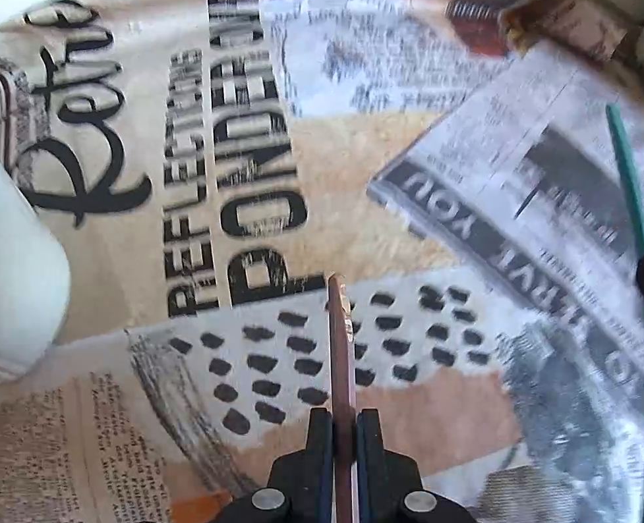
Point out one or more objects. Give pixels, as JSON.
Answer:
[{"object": "pink chopstick", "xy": [340, 351]}]

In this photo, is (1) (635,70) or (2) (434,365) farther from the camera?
(1) (635,70)

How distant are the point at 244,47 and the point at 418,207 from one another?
0.18 meters

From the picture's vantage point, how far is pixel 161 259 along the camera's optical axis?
0.582 feet

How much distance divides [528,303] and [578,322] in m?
0.03

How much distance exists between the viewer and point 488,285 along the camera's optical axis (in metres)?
0.18

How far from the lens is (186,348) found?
157 millimetres

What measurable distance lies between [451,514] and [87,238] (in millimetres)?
197

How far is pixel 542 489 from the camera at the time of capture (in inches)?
5.18

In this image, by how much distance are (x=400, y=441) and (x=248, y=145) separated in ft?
0.54

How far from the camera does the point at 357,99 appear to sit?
0.24 metres

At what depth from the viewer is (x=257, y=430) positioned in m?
0.14

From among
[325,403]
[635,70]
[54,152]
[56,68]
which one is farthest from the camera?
[635,70]

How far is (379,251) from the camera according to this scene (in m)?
0.18

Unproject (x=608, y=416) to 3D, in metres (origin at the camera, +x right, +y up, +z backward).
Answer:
(0.136, -0.069, -0.147)

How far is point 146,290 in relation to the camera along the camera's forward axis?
169mm

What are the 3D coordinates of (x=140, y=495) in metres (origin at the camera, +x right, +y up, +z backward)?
(-0.073, -0.088, -0.127)

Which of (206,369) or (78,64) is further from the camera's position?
(78,64)
